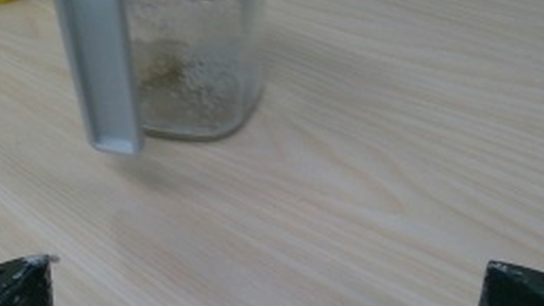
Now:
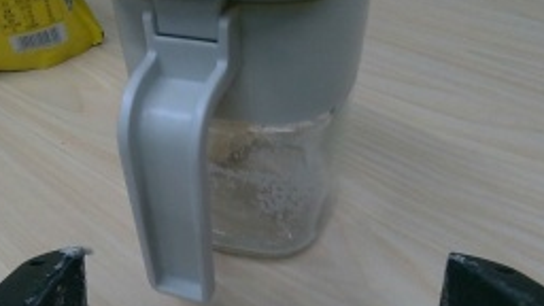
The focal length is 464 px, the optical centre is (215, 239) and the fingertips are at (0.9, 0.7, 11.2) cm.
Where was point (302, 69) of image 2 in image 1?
out of view
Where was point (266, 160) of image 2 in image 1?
[185, 33]
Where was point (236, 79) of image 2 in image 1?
out of view
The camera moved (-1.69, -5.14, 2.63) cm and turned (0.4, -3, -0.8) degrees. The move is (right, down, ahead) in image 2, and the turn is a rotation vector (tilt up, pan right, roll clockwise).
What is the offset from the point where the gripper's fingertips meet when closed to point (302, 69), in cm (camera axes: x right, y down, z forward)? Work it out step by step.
In image 1: out of view, so can't triangulate
Depth ≈ 12.6 cm
Right of the camera = (x - centre x) × depth / focal length = (302 - 215) × 12.6 / 464 = 2.4 cm
Down from the camera = (y - centre y) × depth / focal length = (69 - 239) × 12.6 / 464 = -4.6 cm
Offset = (right, down, depth) - fingertips = (2.4, -4.6, 12.6) - (0.9, 0.7, 11.2) = (1.5, -5.3, 1.4) cm
If I closed now, would that point be between the fingertips? no
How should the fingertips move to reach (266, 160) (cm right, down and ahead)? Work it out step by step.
In image 1: (185, 33)
Lens distortion: small
With the camera's turn undone = (185, 33) rotated by (-0.4, 3, 0.8) degrees = (212, 37)
Disparity in y = 37 - 160 = -123 px
Pixels from centre = 37 - 239 = -202 px
Depth = (focal length × move down - pixels from centre × move ahead) / disparity = (464 × (-5.14) - (-202) × 2.63) / (-123) = (-2384.96 - (-531.26)) / (-123) = -1853.7 / (-123) = 15.1 cm
Right of the camera = (x - centre x) × depth / focal length = (266 - 215) × 15.1 / 464 = 1.7 cm
Down from the camera = (y - centre y) × depth / focal length = (160 - 239) × 15.1 / 464 = -2.6 cm
Offset = (right, down, depth) - fingertips = (1.7, -2.6, 15.1) - (0.9, 0.7, 11.2) = (0.8, -3.3, 3.9) cm
If I closed now, would that point be between the fingertips? no
